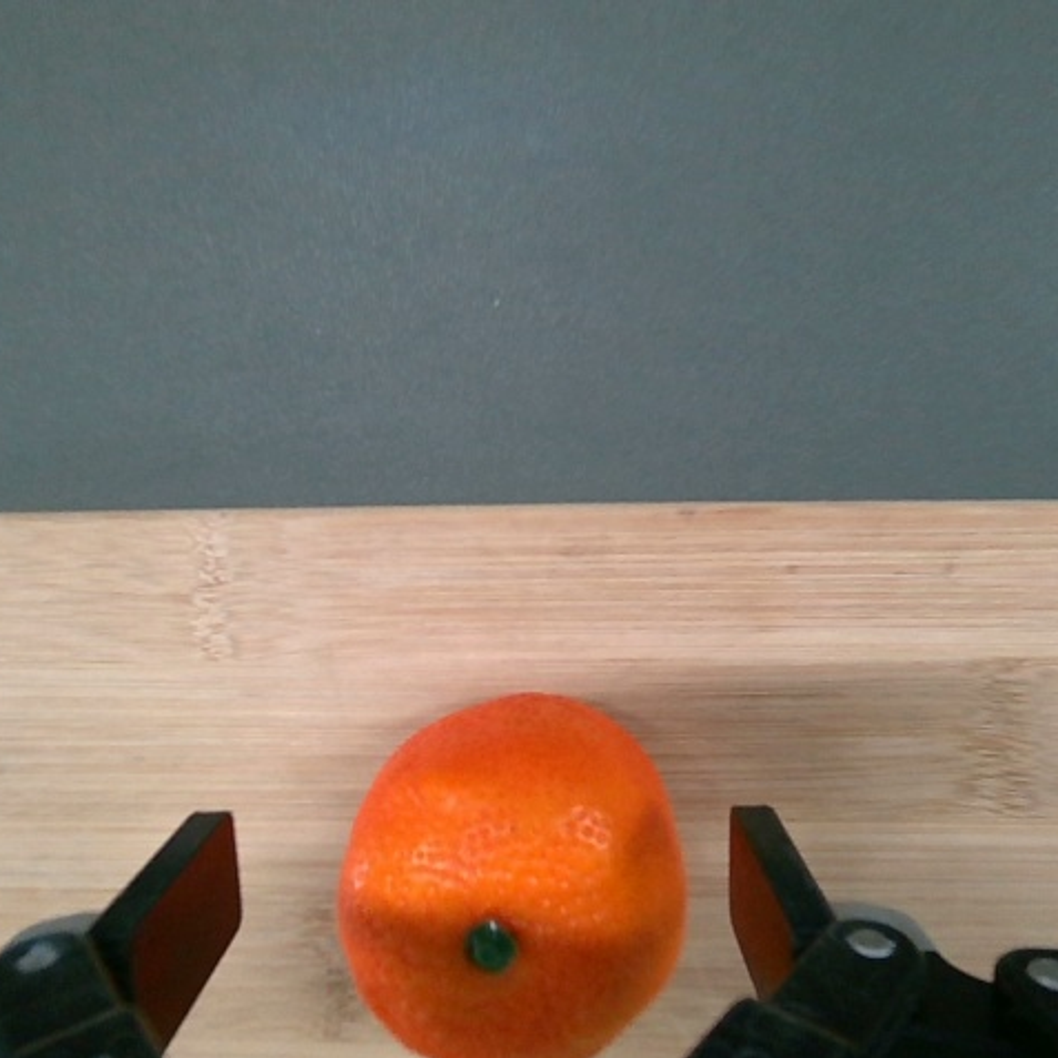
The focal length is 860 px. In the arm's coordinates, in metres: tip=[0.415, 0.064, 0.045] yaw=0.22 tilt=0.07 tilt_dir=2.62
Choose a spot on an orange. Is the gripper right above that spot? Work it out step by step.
Orange: at (513, 877)
Where the gripper would land: (487, 866)
Error right in the picture ≈ 0.007 m
Error up in the picture ≈ 0.007 m
Picture right, in the arm's axes = (cos(yaw), sin(yaw)) = (cos(0.22), sin(0.22)) = (0.976, 0.218)
Picture up, in the arm's axes = (-sin(yaw), cos(yaw)) = (-0.218, 0.976)
Move = error right · picture right + error up · picture up = 0.007 · (0.976, 0.218) + 0.007 · (-0.218, 0.976) = (0.005, 0.008) m
Target = tip + move = (0.415, 0.064) + (0.005, 0.008) = (0.420, 0.072) m
Length of the move = √(0.005² + 0.008²) = 0.009 m
Lined up (within 0.02 m)? 0.009 < 0.02, so yes
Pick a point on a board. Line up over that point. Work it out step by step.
Board: at (713, 622)
Where the gripper would land: (487, 866)
Error right in the picture ≈ 0.049 m
Error up in the picture ≈ 0.041 m
Picture right, in the arm's axes = (cos(yaw), sin(yaw)) = (cos(0.22), sin(0.22)) = (0.976, 0.218)
Picture up, in the arm's axes = (-sin(yaw), cos(yaw)) = (-0.218, 0.976)
Move = error right · picture right + error up · picture up = 0.049 · (0.976, 0.218) + 0.041 · (-0.218, 0.976) = (0.039, 0.051) m
Target = tip + move = (0.415, 0.064) + (0.039, 0.051) = (0.454, 0.115) m
Length of the move = √(0.039² + 0.051²) = 0.064 m
Lined up to begin with (within 0.02 m)? 0.064 ≥ 0.02, so no
